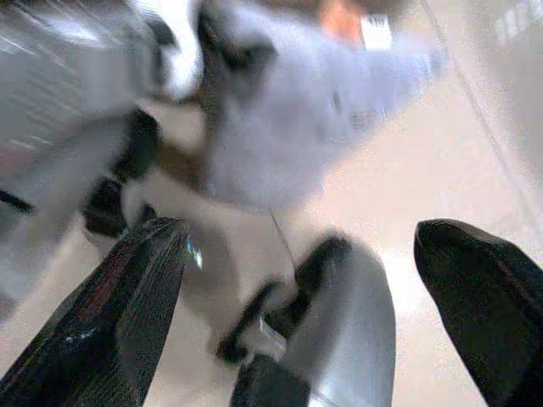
Operator: The surface at x=143, y=60 is less than 13cm from camera, true?
A) Yes B) No
Robot: B)
Operator: The surface at x=241, y=231 and the surface at x=89, y=90: which one is nearer to the camera?
A) the surface at x=89, y=90 B) the surface at x=241, y=231
Robot: A)
Operator: How far from the camera would you say the surface at x=53, y=347 is?
A) 6cm B) 3cm
Robot: A)
Operator: At what distance from the camera does the surface at x=344, y=22 appear?
A) 37cm B) 62cm
Robot: A)
